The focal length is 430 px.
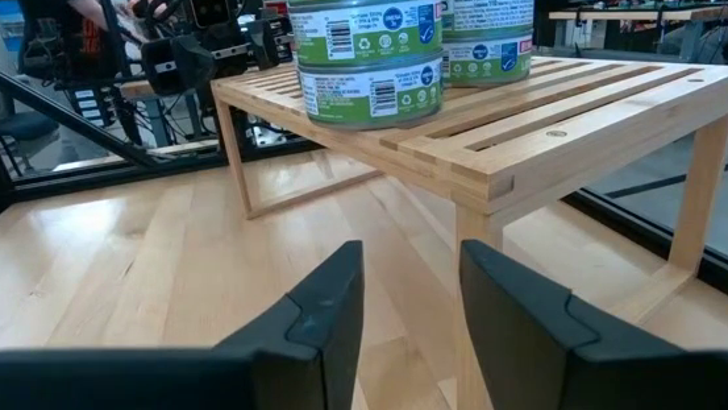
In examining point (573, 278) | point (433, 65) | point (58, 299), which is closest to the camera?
point (433, 65)

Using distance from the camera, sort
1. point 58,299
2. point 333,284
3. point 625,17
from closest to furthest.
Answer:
1. point 333,284
2. point 58,299
3. point 625,17

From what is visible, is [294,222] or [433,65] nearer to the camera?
[433,65]

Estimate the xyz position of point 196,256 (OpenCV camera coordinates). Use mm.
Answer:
(-186, 57, 477)

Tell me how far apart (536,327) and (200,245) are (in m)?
0.485

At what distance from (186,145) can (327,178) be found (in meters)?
0.351

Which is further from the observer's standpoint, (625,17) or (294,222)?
(625,17)

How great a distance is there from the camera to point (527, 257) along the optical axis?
1.323 feet

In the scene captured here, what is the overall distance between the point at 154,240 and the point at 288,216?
0.546 feet

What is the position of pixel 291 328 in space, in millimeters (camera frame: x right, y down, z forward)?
(-11, 18, 64)

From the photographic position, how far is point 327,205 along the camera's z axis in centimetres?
56.2

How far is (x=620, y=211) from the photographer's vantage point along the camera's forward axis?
44.5cm

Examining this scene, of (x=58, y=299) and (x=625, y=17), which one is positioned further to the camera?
(x=625, y=17)

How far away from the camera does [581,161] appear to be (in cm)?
21.6

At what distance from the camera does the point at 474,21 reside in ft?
0.994

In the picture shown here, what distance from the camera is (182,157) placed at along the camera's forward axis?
0.768m

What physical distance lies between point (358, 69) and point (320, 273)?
174 mm

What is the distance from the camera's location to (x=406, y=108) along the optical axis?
245mm

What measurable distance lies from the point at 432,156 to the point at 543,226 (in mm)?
303

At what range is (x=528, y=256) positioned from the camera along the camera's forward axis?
40.6cm

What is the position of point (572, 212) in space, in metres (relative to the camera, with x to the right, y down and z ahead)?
(0.233, 0.009, 0.475)

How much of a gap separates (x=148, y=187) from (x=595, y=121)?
676 mm

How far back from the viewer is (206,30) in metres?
0.523
